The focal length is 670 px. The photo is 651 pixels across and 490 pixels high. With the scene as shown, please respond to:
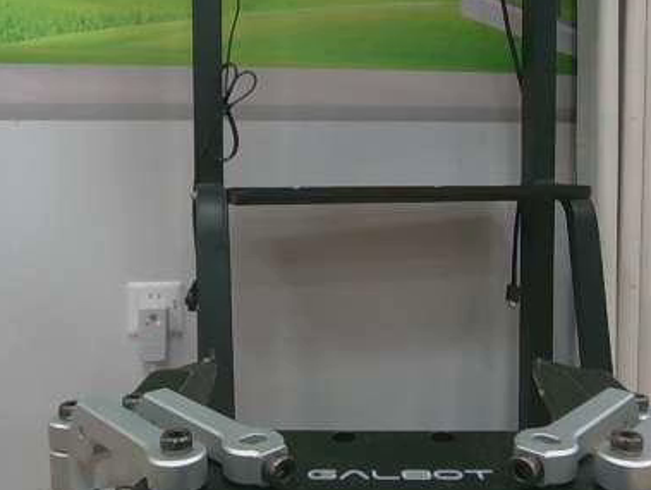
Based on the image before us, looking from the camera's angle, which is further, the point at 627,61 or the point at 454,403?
the point at 454,403

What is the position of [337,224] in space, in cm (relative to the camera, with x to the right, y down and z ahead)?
(2.1, -3.4, 110.6)

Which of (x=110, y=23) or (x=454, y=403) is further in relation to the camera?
(x=454, y=403)

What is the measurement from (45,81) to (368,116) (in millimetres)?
500

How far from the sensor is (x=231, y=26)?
104.6 centimetres

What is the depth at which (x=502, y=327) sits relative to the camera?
46.36 inches

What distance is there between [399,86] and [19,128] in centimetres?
59.3

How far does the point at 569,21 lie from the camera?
3.702 ft

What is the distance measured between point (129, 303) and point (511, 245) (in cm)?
64.3

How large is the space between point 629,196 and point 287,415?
25.73 inches

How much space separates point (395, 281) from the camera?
1.134 metres

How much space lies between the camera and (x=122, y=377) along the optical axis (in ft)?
3.516

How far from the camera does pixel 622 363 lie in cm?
105.6

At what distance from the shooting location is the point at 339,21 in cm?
107.2

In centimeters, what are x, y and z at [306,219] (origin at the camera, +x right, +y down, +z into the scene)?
(-2.9, -4.2, 109.3)

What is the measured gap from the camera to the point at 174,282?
42.17 inches

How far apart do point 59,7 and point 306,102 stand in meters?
0.397

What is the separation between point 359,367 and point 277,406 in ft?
0.496

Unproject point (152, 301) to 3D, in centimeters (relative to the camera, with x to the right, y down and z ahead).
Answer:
(-26.9, 8.8, 105.9)

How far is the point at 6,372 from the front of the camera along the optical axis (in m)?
1.043
